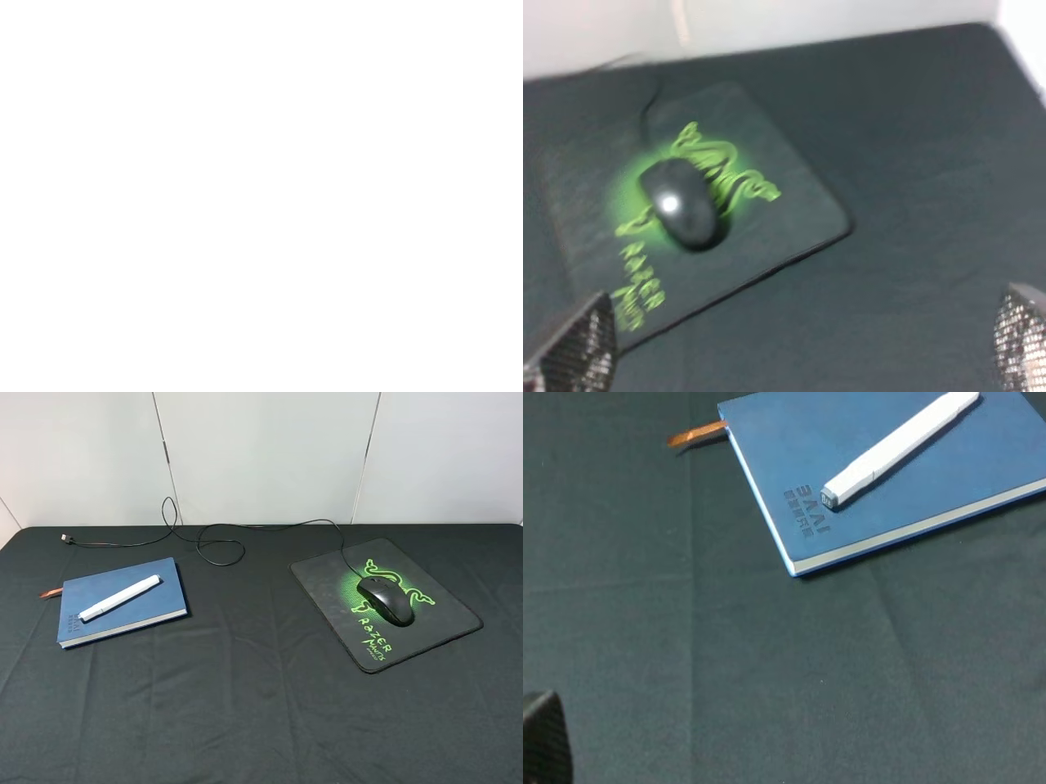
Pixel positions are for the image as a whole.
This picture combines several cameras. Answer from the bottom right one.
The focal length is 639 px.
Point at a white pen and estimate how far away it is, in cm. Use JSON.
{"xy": [900, 443], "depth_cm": 42.4}
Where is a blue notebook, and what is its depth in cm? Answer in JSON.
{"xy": [1013, 435], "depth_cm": 44.1}
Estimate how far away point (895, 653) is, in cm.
37.1
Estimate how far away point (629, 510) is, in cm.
43.2
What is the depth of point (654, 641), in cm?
37.6
